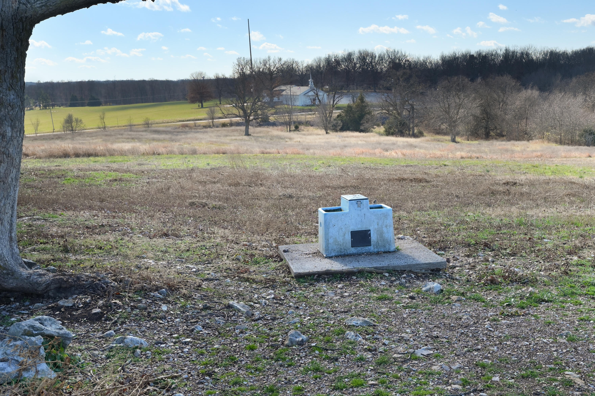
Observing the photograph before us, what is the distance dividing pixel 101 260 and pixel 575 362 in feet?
19.2

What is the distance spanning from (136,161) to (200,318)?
68.1 feet

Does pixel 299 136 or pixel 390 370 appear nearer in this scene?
pixel 390 370

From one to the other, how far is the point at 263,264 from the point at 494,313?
3.32 m

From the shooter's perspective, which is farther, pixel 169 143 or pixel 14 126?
pixel 169 143

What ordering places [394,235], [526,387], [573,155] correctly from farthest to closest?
[573,155] → [394,235] → [526,387]

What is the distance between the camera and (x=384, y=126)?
5991cm

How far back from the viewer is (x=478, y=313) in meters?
4.82

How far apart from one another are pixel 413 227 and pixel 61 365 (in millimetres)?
6938

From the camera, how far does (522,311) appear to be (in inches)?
192

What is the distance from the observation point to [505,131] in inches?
2181

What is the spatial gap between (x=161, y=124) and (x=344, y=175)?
66.4 metres

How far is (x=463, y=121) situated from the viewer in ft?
166

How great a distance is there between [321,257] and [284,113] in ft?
229

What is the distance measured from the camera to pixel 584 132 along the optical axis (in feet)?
140

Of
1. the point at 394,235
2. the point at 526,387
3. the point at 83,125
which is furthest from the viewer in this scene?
the point at 83,125

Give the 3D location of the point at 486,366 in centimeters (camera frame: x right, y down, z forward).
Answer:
(161, 143, 368)

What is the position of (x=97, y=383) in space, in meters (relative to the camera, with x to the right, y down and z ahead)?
(-1.54, 1.42, 3.32)

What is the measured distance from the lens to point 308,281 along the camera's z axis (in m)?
5.91

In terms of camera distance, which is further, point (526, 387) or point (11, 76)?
point (11, 76)

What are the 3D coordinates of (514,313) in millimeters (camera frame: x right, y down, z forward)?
(2403, 1273, 4777)

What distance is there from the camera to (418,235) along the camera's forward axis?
8227 millimetres

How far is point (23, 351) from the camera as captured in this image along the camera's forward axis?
337 cm
